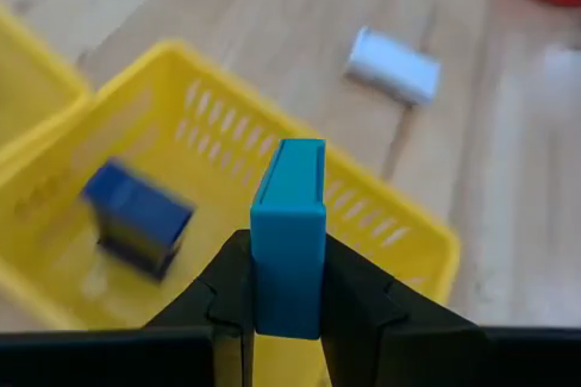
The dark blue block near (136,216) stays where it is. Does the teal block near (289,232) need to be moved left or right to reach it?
left
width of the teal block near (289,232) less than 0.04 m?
yep
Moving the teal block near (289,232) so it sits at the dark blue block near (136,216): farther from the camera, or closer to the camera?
farther
